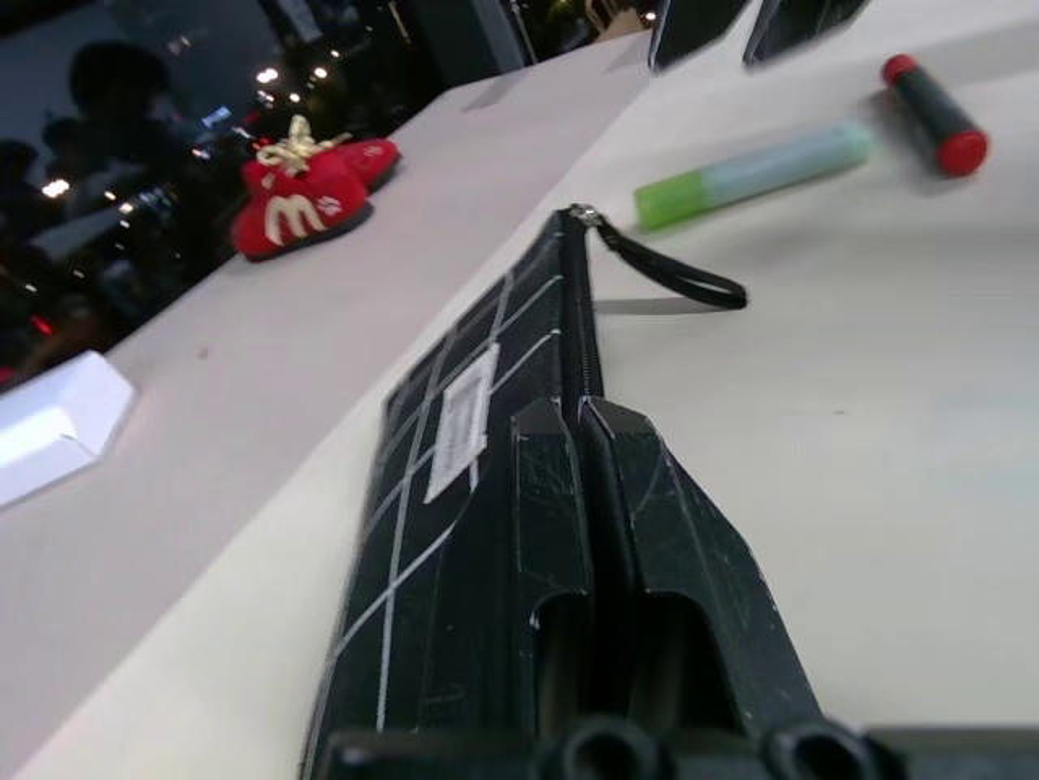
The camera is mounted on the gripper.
- The highlighter — how long is it?
a. 55 millimetres
b. 110 millimetres
- b
- How wide is the highlighter from the gripper's point of view?
a. 22 millimetres
b. 42 millimetres
- a
- what is distance of the highlighter to the camera
a. 305 millimetres
b. 796 millimetres
c. 492 millimetres
- a
